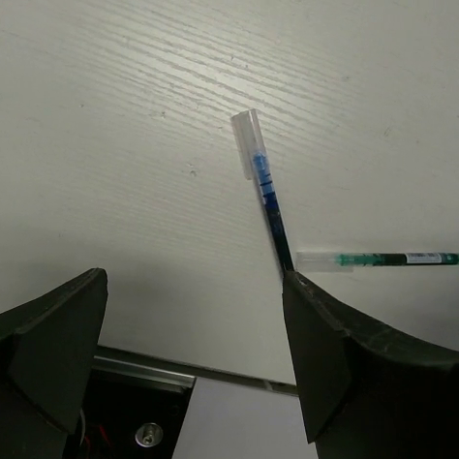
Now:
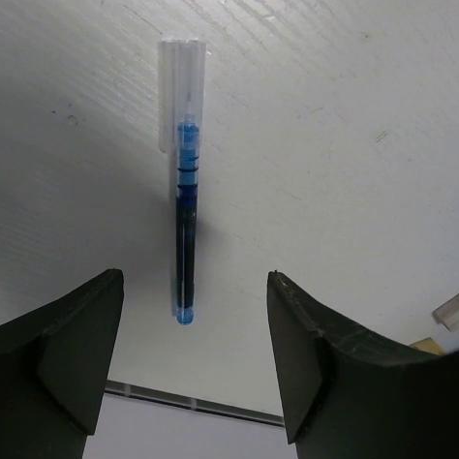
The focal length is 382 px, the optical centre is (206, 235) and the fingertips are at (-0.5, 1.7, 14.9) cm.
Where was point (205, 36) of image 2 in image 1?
[254, 107]
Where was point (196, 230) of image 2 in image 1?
[283, 225]
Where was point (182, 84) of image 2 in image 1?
[248, 134]
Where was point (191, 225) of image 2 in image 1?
[278, 221]
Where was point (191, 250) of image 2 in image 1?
[283, 239]
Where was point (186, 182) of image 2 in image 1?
[267, 192]
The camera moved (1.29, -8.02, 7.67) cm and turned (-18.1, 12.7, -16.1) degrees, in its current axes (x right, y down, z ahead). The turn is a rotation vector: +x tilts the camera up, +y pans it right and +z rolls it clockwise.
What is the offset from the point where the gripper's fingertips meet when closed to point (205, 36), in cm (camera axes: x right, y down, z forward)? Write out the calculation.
Match in image 1: (254, 107)
Lens distortion: small
Without the rotation = (254, 107) rotated by (18.1, -12.7, 16.1) degrees = (228, -34)
Parallax in y = -34 − 36 = -70 px
Pixels from centre = -34 − 235 = -269 px
Depth = (focal length × move down − pixels from centre × move ahead) / parallax = (382 × (-8.02) − (-269) × 7.67) / (-70) = (-3063.64 − (-2063.23)) / (-70) = -1000.41 / (-70) = 14.3 cm
Right of the camera = (x − centre x) × depth / focal length = (205 − 206) × 14.3 / 382 = 0.0 cm
Down from the camera = (y − centre y) × depth / focal length = (36 − 235) × 14.3 / 382 = -7.4 cm
From the fingertips = (right, down, depth) − fingertips = (0.0, -7.4, 14.3) − (-0.5, 1.7, 14.9) = (0.5, -9.1, -0.6) cm
Is that point where the fingertips would close? no
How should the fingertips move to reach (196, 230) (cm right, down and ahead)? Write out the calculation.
Match in image 1: (283, 225)
Lens distortion: small
Without the rotation = (283, 225) rotated by (18.1, -12.7, 16.1) degrees = (217, 113)
Parallax in y = 113 − 230 = -117 px
Pixels from centre = 113 − 235 = -122 px
Depth = (focal length × move down − pixels from centre × move ahead) / parallax = (382 × (-8.02) − (-122) × 7.67) / (-117) = (-3063.64 − (-935.74)) / (-117) = -2127.9 / (-117) = 18.2 cm
Right of the camera = (x − centre x) × depth / focal length = (196 − 206) × 18.2 / 382 = -0.5 cm
Down from the camera = (y − centre y) × depth / focal length = (230 − 235) × 18.2 / 382 = -0.2 cm
From the fingertips = (right, down, depth) − fingertips = (-0.5, -0.2, 18.2) − (-0.5, 1.7, 14.9) = (0.0, -1.9, 3.3) cm
Is that point where the fingertips would close? no
